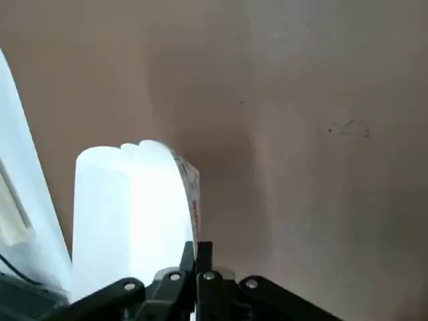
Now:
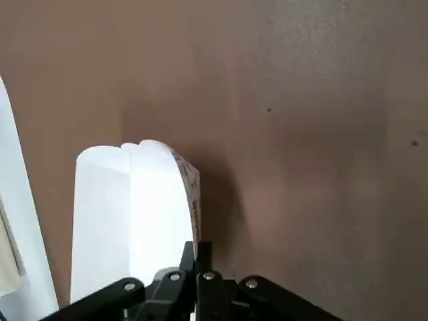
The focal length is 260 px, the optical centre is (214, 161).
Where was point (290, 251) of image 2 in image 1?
[251, 196]
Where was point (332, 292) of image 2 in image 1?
[277, 222]
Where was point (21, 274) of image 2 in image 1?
[26, 225]
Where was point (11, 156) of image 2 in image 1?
[11, 123]
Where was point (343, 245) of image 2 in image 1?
[285, 191]
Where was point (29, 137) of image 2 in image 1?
[30, 107]
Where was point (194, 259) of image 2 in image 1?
on the gripper
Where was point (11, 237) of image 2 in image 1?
[14, 194]
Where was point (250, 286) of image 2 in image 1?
on the gripper
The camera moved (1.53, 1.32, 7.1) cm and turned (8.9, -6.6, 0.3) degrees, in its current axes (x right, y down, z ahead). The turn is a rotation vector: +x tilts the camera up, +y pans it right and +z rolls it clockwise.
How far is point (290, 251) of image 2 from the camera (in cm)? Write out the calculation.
In image 1: (251, 196)
Lens distortion: small
Without the rotation = (251, 196) rotated by (-8.9, 6.6, -0.3) degrees = (284, 239)
Parallax in y = 239 - 251 = -12 px
Pixels from centre = 239 - 161 = 78 px
Depth = (focal length * move down - pixels from centre * move ahead) / parallax = (260 * 1.32 - 78 * 7.1) / (-12) = (343.2 - 553.8) / (-12) = -210.6 / (-12) = 17.6 cm
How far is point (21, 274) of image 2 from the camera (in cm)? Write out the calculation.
In image 1: (26, 225)
Lens distortion: small
Without the rotation = (26, 225) rotated by (-8.9, 6.6, -0.3) degrees = (61, 264)
Parallax in x = 61 - 21 = 40 px
Pixels from centre = 61 - 214 = -153 px
Depth = (focal length * move right - pixels from centre * move ahead) / parallax = (260 * 1.53 - (-153) * 7.1) / 40 = (397.8 - (-1086.3)) / 40 = 1484.1 / 40 = 37.1 cm
